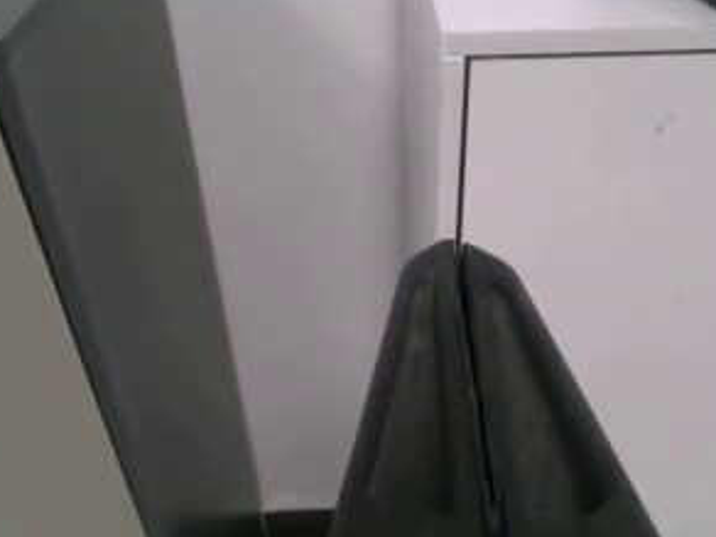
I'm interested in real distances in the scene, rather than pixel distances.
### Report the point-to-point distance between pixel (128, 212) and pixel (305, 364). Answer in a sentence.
The actual distance between pixel (128, 212) and pixel (305, 364) is close to 30.5 centimeters.

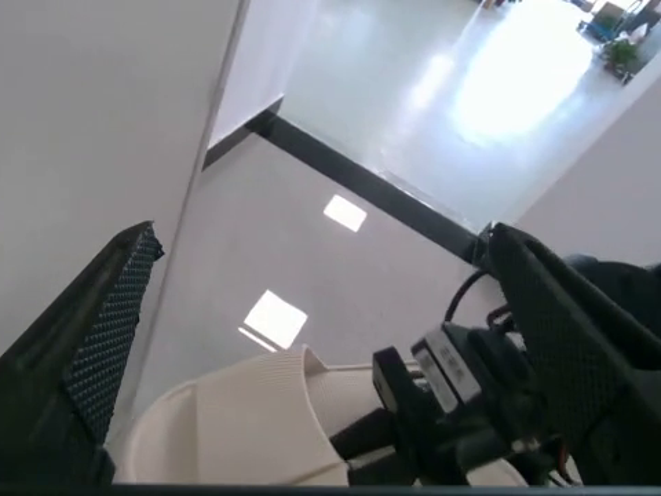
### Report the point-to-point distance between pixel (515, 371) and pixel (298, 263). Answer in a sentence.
The actual distance between pixel (515, 371) and pixel (298, 263) is close to 95.5 centimeters.

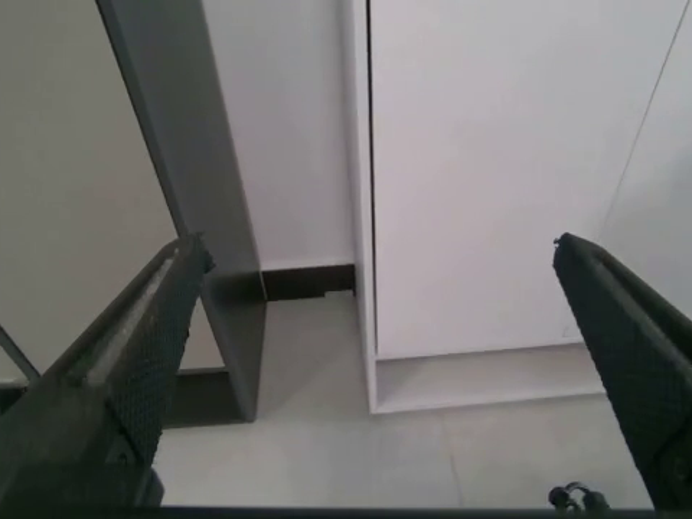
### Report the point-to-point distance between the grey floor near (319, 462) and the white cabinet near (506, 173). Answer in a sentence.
The actual distance between the grey floor near (319, 462) and the white cabinet near (506, 173) is close to 38.0 centimeters.

